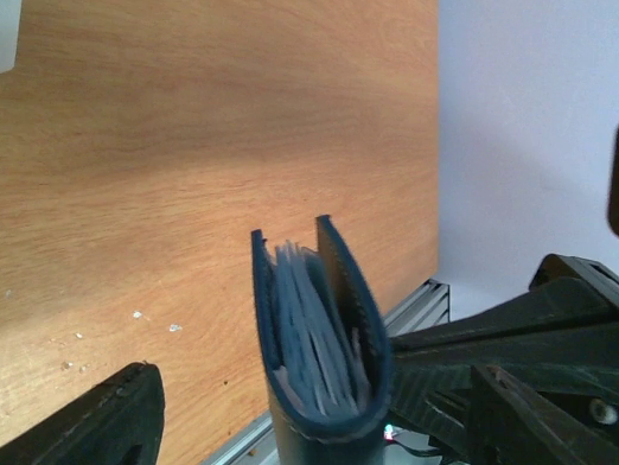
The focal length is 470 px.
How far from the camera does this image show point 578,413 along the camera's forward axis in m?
0.13

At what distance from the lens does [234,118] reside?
12.18 inches

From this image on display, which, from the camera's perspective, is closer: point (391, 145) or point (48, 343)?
point (48, 343)

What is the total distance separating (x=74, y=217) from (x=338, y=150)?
0.884ft

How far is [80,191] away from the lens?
22.0 centimetres

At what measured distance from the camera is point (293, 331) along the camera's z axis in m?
0.10

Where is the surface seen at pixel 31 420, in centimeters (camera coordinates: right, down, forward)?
(-12.4, 8.4, 20.7)

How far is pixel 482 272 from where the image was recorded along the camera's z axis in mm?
756

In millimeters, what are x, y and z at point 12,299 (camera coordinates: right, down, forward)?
(-126, 29, 197)

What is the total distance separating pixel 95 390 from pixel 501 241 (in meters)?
0.73

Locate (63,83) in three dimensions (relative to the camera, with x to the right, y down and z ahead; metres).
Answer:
(-0.112, -0.068, 0.209)

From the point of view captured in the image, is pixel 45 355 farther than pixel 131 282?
No

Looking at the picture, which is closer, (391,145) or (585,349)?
(585,349)

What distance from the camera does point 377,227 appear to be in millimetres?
527

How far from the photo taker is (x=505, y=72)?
67.6cm

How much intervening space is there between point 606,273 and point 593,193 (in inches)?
21.98

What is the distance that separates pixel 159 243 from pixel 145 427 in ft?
0.59

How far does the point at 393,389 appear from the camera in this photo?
0.14m

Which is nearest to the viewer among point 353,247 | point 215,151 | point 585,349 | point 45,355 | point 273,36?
point 585,349

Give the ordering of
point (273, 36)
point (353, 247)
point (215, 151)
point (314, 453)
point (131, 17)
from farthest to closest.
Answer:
point (353, 247), point (273, 36), point (215, 151), point (131, 17), point (314, 453)

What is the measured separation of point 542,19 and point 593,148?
19.6 centimetres

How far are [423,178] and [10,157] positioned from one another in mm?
554

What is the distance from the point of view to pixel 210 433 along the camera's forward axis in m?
0.31
